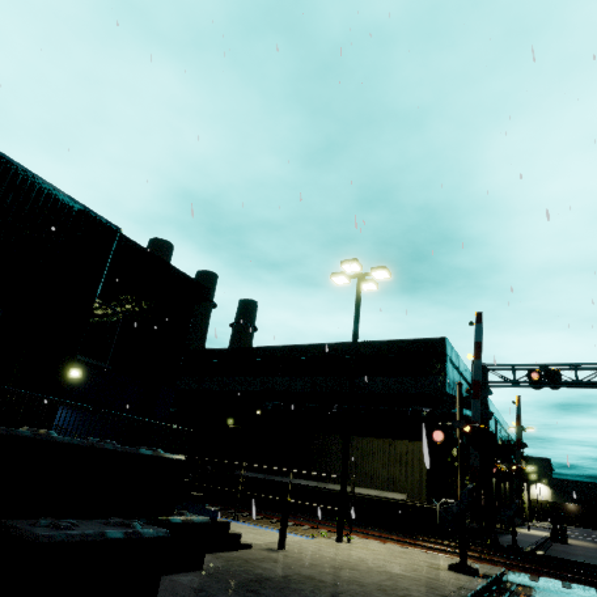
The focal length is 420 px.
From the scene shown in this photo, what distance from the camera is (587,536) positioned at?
58073mm

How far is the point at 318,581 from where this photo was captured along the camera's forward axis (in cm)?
788

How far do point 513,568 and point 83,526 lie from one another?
44.1 ft

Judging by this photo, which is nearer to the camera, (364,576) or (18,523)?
(18,523)

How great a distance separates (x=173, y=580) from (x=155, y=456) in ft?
6.30

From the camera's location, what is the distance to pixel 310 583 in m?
7.69

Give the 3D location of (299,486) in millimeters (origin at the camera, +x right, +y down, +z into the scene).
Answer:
(28, 9941, 21851)

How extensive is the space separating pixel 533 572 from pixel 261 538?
8344mm

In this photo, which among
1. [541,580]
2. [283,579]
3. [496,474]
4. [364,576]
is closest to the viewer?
[283,579]

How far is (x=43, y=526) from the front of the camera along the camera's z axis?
477 centimetres

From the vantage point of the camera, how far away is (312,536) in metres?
15.0

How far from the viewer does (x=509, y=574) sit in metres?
12.8

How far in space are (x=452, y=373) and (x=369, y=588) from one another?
2169 centimetres

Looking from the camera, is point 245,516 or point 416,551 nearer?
point 416,551

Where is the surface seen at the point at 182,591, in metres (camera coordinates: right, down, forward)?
(-1.71, 4.33, 6.09)

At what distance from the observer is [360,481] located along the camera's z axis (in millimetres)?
20601

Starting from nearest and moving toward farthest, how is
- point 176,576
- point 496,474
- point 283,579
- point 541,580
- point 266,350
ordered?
point 176,576
point 283,579
point 541,580
point 496,474
point 266,350

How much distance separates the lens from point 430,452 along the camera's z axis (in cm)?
2016

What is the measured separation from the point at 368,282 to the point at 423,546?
9.93 meters

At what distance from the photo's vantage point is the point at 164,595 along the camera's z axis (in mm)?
5796

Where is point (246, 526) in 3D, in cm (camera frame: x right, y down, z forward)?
(-187, 829, 1498)

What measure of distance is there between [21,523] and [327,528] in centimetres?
1388

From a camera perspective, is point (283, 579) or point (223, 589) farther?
point (283, 579)
